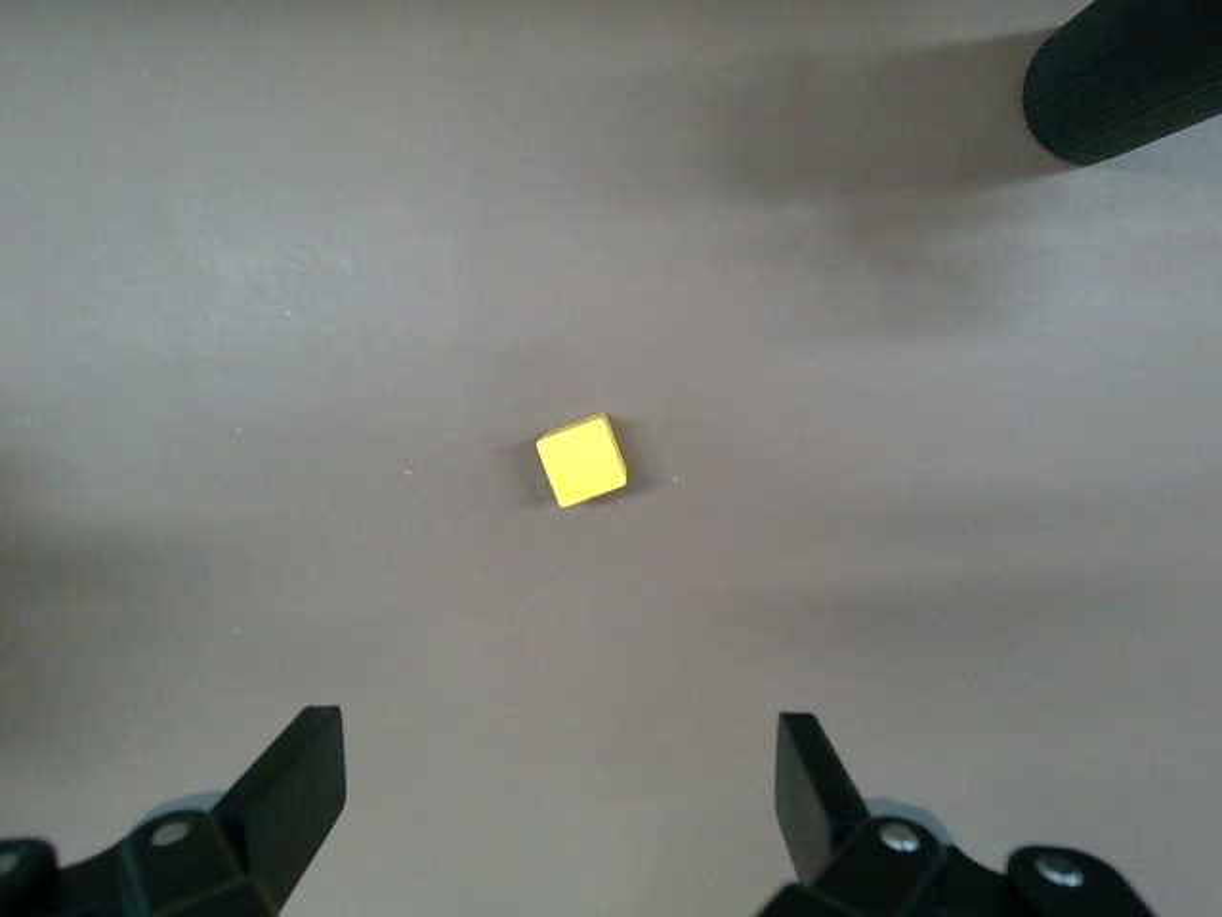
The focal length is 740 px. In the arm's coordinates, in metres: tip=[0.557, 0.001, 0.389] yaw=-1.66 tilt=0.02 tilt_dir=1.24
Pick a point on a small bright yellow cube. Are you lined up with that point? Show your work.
Small bright yellow cube: pixel (583, 463)
Spot straight below the gripper: (606, 495)
Error right in the image ~ -0.015 m
Error up in the image ~ 0.022 m
Image right, in the arm's axes = (cos(yaw), sin(yaw)) = (cos(-1.66), sin(-1.66)) = (-0.089, -0.996)
Image up, in the arm's axes = (-sin(yaw), cos(yaw)) = (0.996, -0.089)
Move = error right * image right + error up * image up = -0.015 * (-0.089, -0.996) + 0.022 * (0.996, -0.089) = (0.023, 0.013) m
Goal = tip + move = (0.557, 0.001) + (0.023, 0.013) = (0.580, 0.014) m
Distance to move = sqrt(0.023**2 + 0.013**2) = 0.026 m
Lined up (within 0.02 m)? 0.026 >= 0.02, so no
